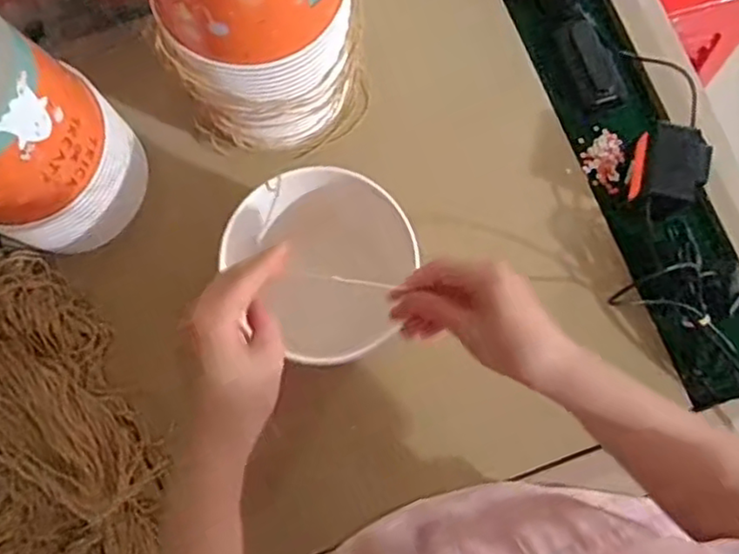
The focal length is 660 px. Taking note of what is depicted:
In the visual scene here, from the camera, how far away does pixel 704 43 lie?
1059 millimetres

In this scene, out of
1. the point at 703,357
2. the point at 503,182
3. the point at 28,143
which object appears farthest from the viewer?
the point at 503,182

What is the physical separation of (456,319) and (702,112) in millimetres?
459

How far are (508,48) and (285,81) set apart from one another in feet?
0.893

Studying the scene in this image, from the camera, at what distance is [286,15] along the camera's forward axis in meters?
0.487

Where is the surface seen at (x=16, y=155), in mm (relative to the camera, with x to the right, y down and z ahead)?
(-264, -91, 481)

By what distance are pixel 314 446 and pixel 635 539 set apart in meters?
0.338

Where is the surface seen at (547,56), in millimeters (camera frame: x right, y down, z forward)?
(195, -244, 731)

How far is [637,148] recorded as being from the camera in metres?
0.670

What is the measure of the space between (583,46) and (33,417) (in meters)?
0.661

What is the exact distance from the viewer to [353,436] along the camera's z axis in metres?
0.661

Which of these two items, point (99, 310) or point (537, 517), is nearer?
point (537, 517)

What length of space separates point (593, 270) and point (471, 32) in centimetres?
28.3

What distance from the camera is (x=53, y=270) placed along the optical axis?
65.8 centimetres

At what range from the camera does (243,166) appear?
0.685 meters

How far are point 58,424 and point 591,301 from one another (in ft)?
1.716

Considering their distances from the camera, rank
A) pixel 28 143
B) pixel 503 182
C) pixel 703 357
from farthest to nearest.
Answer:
pixel 503 182 > pixel 703 357 > pixel 28 143

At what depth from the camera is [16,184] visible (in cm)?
50.4

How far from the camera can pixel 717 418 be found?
0.654 metres

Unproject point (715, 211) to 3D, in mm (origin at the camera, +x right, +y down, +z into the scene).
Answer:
(356, -68, 697)

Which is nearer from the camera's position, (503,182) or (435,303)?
(435,303)

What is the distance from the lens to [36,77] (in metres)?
0.484

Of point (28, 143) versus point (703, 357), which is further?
point (703, 357)
